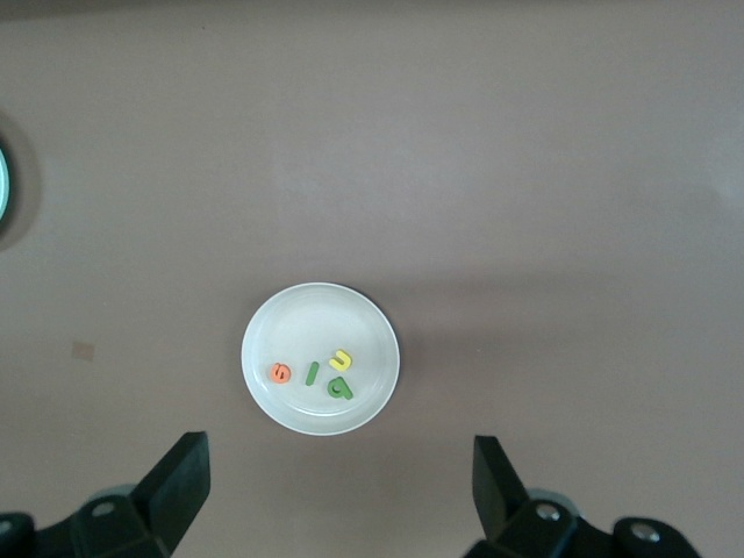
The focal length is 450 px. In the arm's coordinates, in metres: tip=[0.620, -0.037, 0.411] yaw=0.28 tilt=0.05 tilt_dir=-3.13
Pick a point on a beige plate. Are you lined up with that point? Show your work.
Beige plate: at (302, 320)
Where the gripper would land: (380, 294)
Error right in the picture ≈ -0.100 m
Error up in the picture ≈ -0.032 m
Picture right, in the arm's axes = (cos(yaw), sin(yaw)) = (cos(0.28), sin(0.28)) = (0.961, 0.276)
Picture up, in the arm's axes = (-sin(yaw), cos(yaw)) = (-0.276, 0.961)
Move = error right * picture right + error up * picture up = -0.100 * (0.961, 0.276) + (-0.032) * (-0.276, 0.961) = (-0.087, -0.058) m
Goal = tip + move = (0.620, -0.037) + (-0.087, -0.058) = (0.533, -0.095) m
Distance to move = sqrt((-0.087)^2 + (-0.058)^2) = 0.105 m
Lined up (within 0.02 m)? 0.105 >= 0.02, so no
